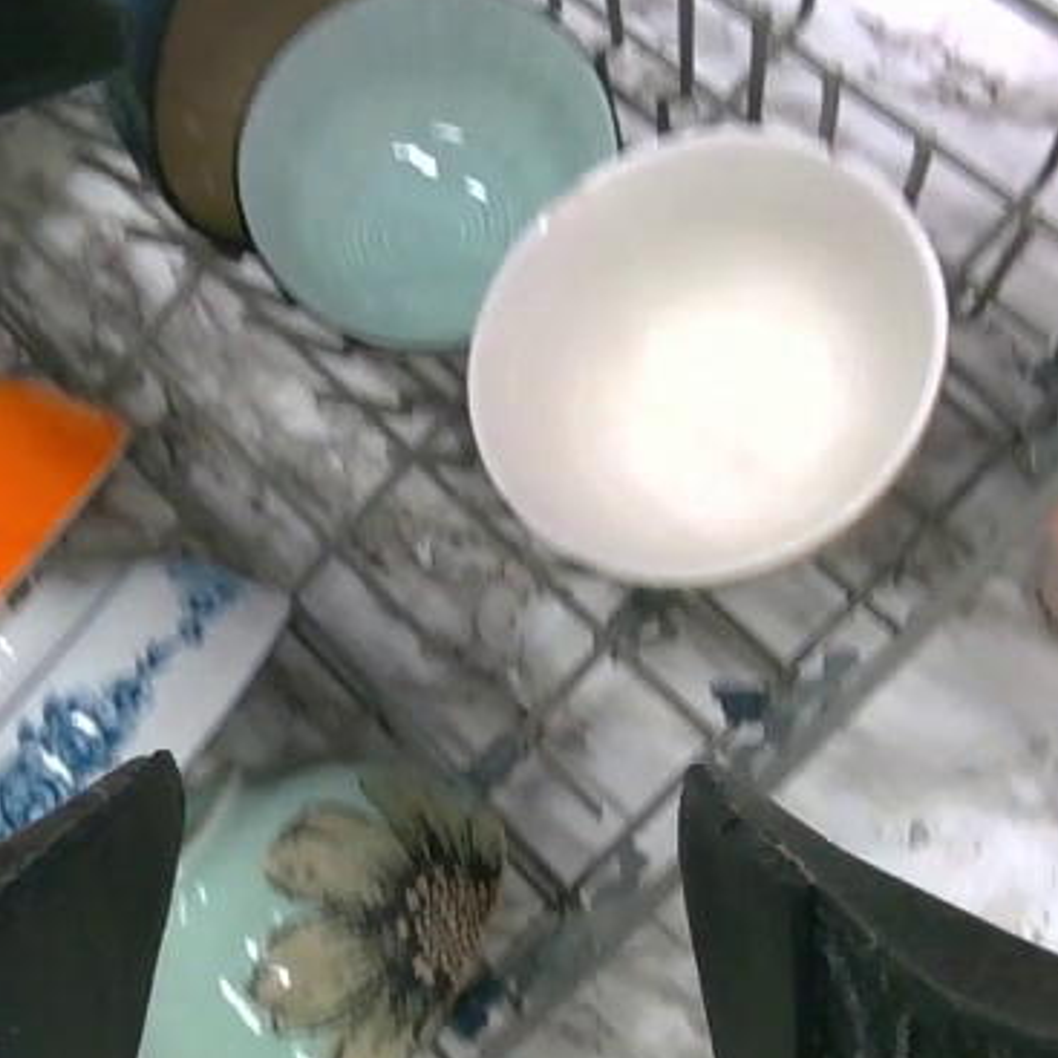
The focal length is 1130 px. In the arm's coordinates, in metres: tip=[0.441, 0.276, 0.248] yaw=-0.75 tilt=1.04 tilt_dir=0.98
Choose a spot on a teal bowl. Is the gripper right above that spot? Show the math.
Teal bowl: pixel (430, 113)
Spot straight below the gripper: (643, 804)
Gap right in the picture: about -0.050 m
Gap up in the picture: about 0.217 m
Picture right, in the arm's axes = (cos(yaw), sin(yaw)) = (cos(-0.75), sin(-0.75)) = (0.732, -0.682)
Picture up, in the arm's axes = (-sin(yaw), cos(yaw)) = (0.682, 0.732)
Move = gap right * picture right + gap up * picture up = -0.050 * (0.732, -0.682) + 0.217 * (0.682, 0.732) = (0.111, 0.193) m
New position = tip + move = (0.441, 0.276) + (0.111, 0.193) = (0.552, 0.469) m
Length of the move = sqrt(0.111^2 + 0.193^2) = 0.223 m
Lined up (within 0.02 m)? 0.223 >= 0.02, so no
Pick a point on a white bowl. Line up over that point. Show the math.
White bowl: pixel (710, 338)
Spot straight below the gripper: (643, 804)
Gap right in the picture: about 0.032 m
Gap up in the picture: about 0.130 m
Picture right, in the arm's axes = (cos(yaw), sin(yaw)) = (cos(-0.75), sin(-0.75)) = (0.732, -0.682)
Picture up, in the arm's axes = (-sin(yaw), cos(yaw)) = (0.682, 0.732)
Move = gap right * picture right + gap up * picture up = 0.032 * (0.732, -0.682) + 0.130 * (0.682, 0.732) = (0.112, 0.073) m
New position = tip + move = (0.441, 0.276) + (0.112, 0.073) = (0.553, 0.349) m
Length of the move = sqrt(0.112^2 + 0.073^2) = 0.134 m
Lined up before moving (within 0.02 m)? 0.134 >= 0.02, so no
